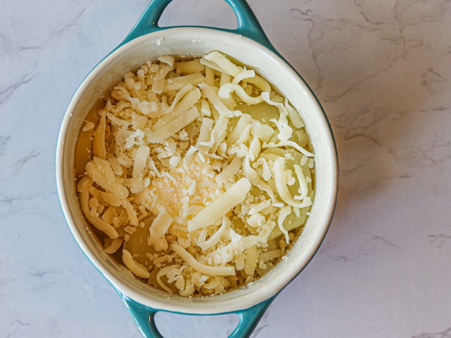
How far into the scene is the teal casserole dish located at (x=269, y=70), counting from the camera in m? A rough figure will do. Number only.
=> 0.22
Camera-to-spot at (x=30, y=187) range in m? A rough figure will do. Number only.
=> 0.25
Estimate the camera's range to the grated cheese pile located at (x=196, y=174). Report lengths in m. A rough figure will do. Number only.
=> 0.22
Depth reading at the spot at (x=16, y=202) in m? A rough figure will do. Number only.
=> 0.25
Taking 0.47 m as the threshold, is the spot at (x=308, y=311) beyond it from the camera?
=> no
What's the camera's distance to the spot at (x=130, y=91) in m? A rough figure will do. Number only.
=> 0.23
